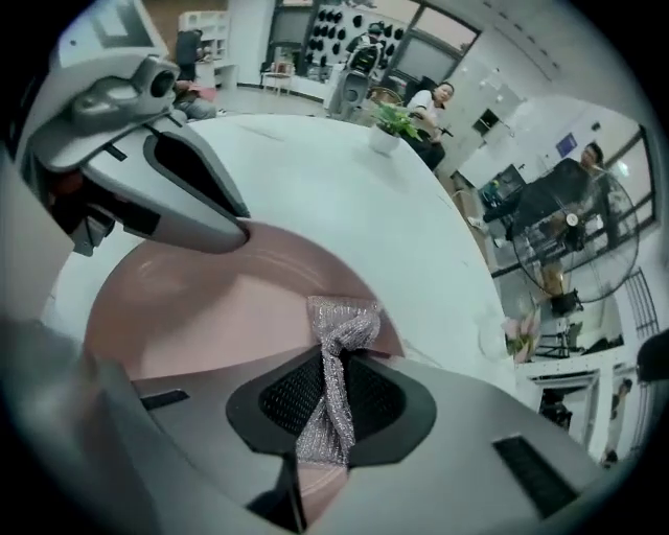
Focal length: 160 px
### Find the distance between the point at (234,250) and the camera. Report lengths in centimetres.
10.5 centimetres

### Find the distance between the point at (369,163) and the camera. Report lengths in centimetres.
23.2 centimetres

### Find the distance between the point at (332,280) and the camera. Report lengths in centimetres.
12.0 centimetres

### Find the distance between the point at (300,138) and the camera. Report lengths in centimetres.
21.3 centimetres

